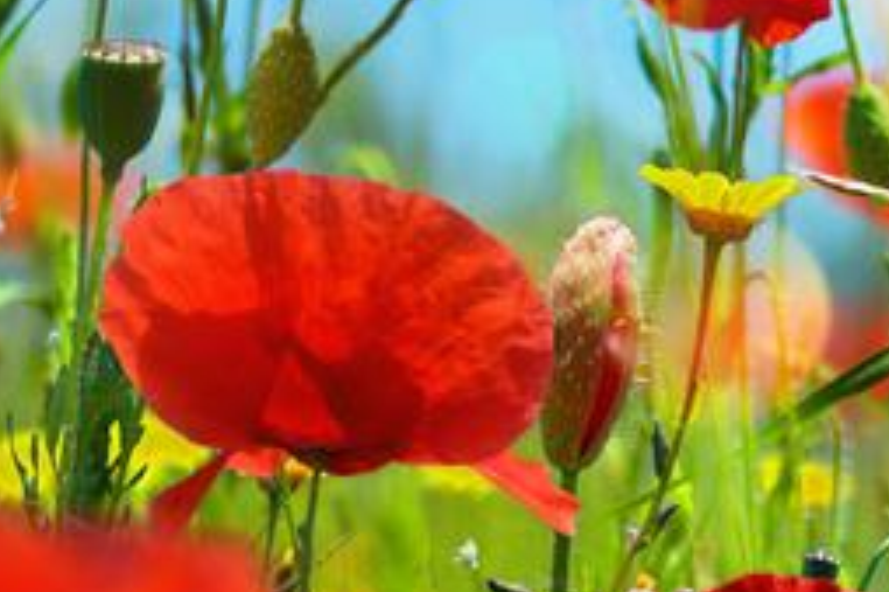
Is it the spot at pixel (113, 576) or the yellow flower at (722, 201) that's closer to the camera? the spot at pixel (113, 576)
Of the spot at pixel (173, 590) and the spot at pixel (180, 278), which one is farther from the camera? the spot at pixel (180, 278)
What distance is the spot at pixel (264, 394) from the camera at? 42.2 cm
How far is it from the spot at pixel (264, 394) over to the yellow flower at (722, 201)? 9.1 cm
